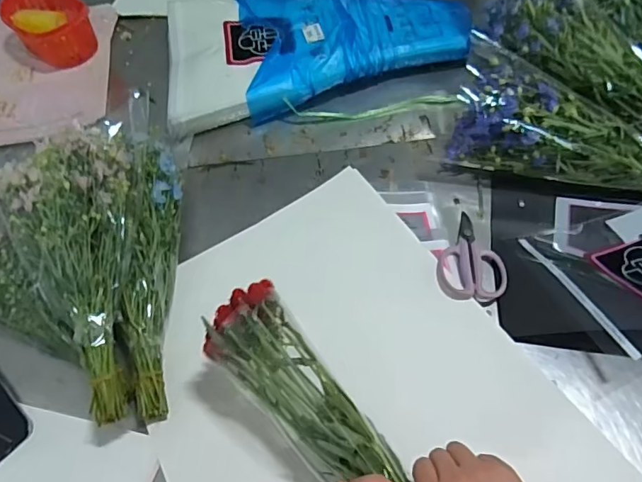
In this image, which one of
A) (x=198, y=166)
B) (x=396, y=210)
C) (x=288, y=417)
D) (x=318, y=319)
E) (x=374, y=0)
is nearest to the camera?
(x=288, y=417)

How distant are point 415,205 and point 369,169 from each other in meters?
0.110

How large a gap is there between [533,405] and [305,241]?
0.364 meters

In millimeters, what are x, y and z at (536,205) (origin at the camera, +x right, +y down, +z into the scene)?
(342, -56, 769)

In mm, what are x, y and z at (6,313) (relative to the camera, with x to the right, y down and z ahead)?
(-431, 99, 648)

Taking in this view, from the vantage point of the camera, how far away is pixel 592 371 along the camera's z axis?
61.9cm

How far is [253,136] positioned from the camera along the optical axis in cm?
89.8

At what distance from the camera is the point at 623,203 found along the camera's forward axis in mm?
748

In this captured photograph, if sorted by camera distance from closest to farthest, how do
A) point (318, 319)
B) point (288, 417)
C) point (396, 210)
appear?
point (288, 417)
point (318, 319)
point (396, 210)

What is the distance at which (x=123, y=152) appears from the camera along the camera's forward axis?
0.733m

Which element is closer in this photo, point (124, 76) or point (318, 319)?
point (318, 319)

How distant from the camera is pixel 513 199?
0.778 meters

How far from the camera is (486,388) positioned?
0.616 m

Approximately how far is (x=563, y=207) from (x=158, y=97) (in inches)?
31.14

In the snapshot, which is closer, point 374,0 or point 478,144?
point 478,144

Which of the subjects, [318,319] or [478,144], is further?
[478,144]

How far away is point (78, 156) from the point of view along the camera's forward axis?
26.82 inches

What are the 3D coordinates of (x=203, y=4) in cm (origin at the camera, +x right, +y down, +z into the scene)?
(-24.0, -48.2, 96.6)

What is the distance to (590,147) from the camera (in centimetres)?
71.4

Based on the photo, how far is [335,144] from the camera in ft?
2.883

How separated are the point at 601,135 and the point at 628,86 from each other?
0.618 ft

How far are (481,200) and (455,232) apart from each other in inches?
3.41

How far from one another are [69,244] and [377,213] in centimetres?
43.5
